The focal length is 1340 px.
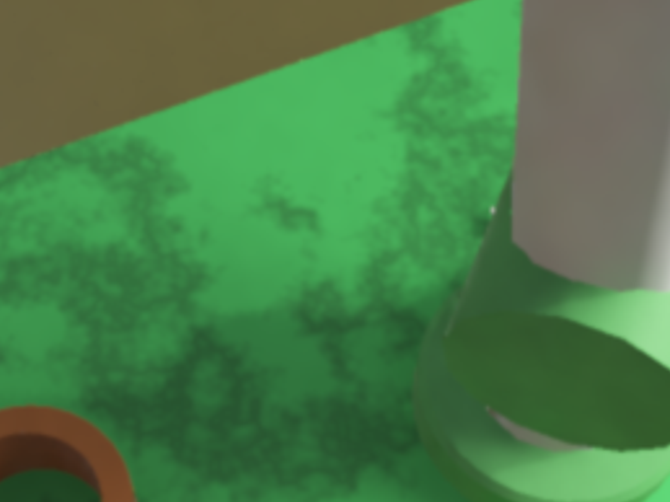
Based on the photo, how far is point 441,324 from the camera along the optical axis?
0.687 metres

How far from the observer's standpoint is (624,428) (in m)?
0.569

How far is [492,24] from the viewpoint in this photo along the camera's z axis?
2.730 feet

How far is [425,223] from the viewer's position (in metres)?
0.758
